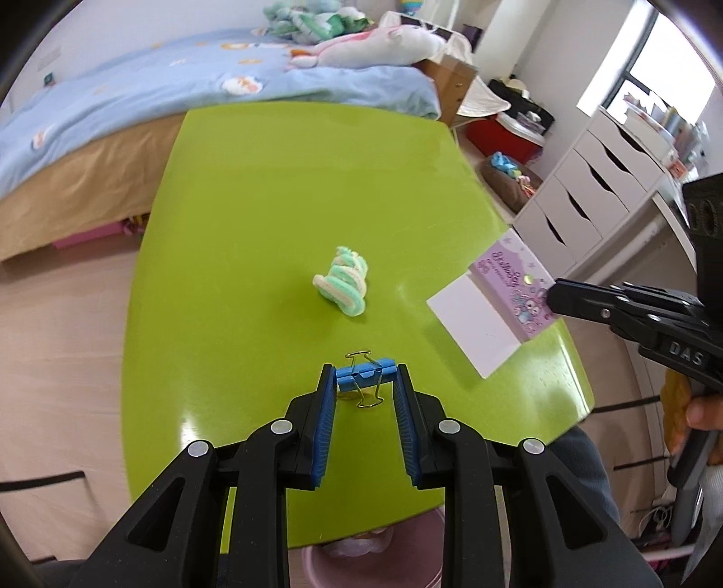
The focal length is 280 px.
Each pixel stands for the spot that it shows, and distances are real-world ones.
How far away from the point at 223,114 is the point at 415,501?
54.1 centimetres

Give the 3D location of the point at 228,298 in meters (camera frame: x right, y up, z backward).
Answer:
(-0.103, 0.006, -0.192)

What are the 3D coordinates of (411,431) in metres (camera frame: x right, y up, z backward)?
(0.014, -0.038, -0.078)

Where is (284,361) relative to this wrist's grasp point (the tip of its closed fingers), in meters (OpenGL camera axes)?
(-0.054, -0.002, -0.050)

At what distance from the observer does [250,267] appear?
209mm

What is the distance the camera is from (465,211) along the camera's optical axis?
1.076 ft

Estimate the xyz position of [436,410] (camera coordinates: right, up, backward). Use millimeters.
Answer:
(24, -35, -88)

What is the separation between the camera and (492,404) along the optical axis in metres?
0.203

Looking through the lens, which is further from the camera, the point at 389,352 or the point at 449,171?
the point at 449,171

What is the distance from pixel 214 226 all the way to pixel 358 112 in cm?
35.0

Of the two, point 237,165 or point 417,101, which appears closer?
point 237,165

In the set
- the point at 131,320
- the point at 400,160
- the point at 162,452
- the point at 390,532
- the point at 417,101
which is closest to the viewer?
the point at 162,452

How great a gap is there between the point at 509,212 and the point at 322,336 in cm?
123.1

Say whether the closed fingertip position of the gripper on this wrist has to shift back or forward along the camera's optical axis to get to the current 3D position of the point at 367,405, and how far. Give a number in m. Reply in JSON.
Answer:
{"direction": "forward", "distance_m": 0.050}

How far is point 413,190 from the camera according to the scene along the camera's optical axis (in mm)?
318

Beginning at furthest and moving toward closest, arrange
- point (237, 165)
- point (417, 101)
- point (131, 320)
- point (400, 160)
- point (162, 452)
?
point (417, 101)
point (400, 160)
point (237, 165)
point (131, 320)
point (162, 452)

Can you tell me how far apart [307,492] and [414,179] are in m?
0.352

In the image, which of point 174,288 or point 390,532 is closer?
point 174,288

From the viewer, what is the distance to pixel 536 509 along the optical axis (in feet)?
0.140

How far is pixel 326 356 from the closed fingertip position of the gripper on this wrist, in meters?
0.066

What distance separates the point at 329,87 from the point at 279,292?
43.5 centimetres

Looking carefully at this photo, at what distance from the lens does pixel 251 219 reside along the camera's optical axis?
0.233 metres

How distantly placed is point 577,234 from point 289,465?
1.088 m

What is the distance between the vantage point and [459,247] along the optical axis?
287mm

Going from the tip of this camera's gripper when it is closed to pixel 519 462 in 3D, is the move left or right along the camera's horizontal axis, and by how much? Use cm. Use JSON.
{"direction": "right", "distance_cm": 4.5}

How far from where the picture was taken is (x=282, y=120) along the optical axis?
1.111 ft

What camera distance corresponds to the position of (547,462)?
0.183 feet
